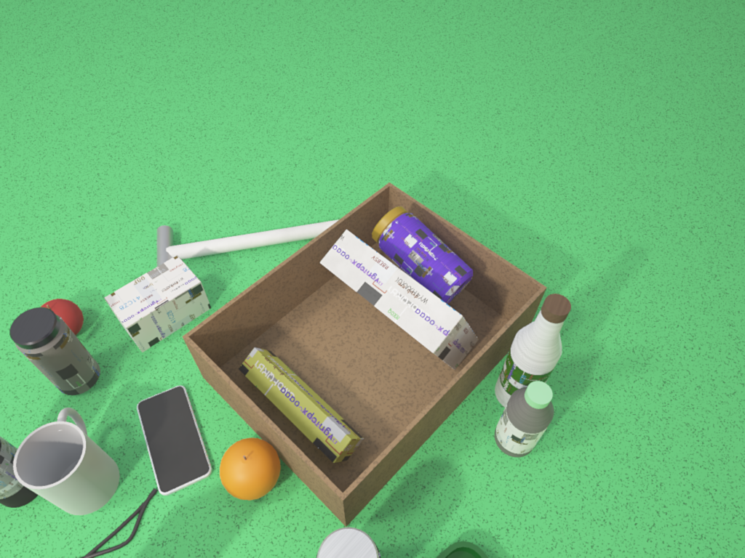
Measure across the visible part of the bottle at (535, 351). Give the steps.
Real size: about 5.7 cm
Endpoints: (513, 341), (556, 362)
Apparent size = sqrt((556 - 513)^2 + (362 - 341)^2) = 48 px
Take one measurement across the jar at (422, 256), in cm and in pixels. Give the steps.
Real size: about 15.3 cm
Endpoints: (382, 218), (460, 291)
Apparent size = sqrt((460 - 382)^2 + (291 - 218)^2) = 107 px
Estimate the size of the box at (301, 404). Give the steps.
Real size: about 19.8 cm
Endpoints: (250, 354), (351, 453)
Apparent size = sqrt((351 - 250)^2 + (453 - 354)^2) = 141 px
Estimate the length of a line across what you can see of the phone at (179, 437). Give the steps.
Real size: about 7.1 cm
Endpoints: (148, 448), (200, 431)
Apparent size = sqrt((200 - 148)^2 + (448 - 431)^2) = 55 px
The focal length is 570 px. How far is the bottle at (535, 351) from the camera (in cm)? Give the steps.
Distance from the camera = focal length * real size / apparent size = 570 * 5.7 / 48 = 67.7 cm
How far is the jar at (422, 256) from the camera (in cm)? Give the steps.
Distance from the camera = focal length * real size / apparent size = 570 * 15.3 / 107 = 81.5 cm
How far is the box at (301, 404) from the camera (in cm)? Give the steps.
Distance from the camera = focal length * real size / apparent size = 570 * 19.8 / 141 = 80.0 cm
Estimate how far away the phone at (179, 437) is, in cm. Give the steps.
Distance from the camera = focal length * real size / apparent size = 570 * 7.1 / 55 = 73.6 cm
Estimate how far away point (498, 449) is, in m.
0.785
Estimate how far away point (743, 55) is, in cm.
135.2
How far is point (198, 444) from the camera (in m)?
0.778
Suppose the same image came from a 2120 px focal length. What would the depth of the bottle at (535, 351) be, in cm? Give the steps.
Distance from the camera = focal length * real size / apparent size = 2120 * 5.7 / 48 = 251.8 cm
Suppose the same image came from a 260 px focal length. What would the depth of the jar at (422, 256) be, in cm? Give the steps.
Distance from the camera = focal length * real size / apparent size = 260 * 15.3 / 107 = 37.2 cm
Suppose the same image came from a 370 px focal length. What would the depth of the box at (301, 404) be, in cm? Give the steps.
Distance from the camera = focal length * real size / apparent size = 370 * 19.8 / 141 = 52.0 cm
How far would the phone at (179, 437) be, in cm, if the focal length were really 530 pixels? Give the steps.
Distance from the camera = focal length * real size / apparent size = 530 * 7.1 / 55 = 68.4 cm
